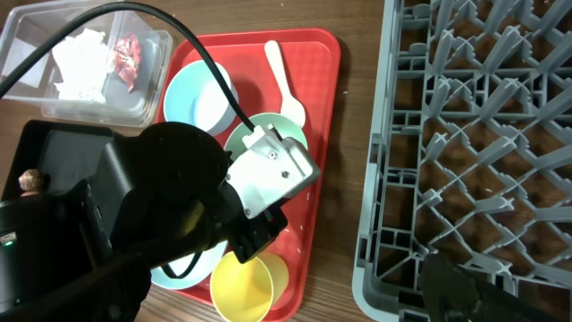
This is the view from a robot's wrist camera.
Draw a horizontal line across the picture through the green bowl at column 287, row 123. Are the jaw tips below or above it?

Below.

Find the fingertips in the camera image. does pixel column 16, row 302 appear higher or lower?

Lower.

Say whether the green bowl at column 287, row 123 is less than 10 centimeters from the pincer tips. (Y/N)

N.

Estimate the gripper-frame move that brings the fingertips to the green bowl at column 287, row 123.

Right: 0.4 centimeters; down: 4.7 centimeters; forward: 30.6 centimeters.

